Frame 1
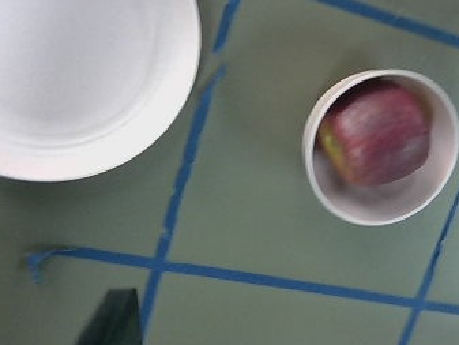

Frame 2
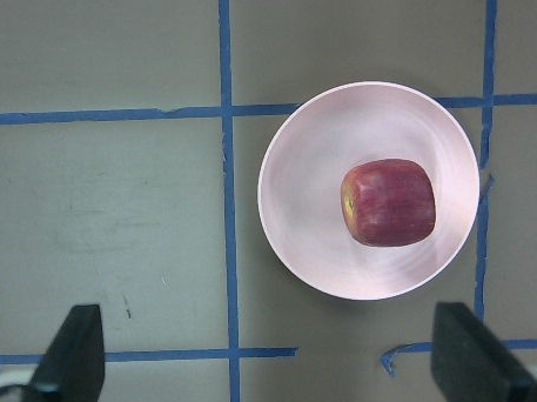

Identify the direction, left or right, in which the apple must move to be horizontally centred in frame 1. left
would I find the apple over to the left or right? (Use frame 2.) right
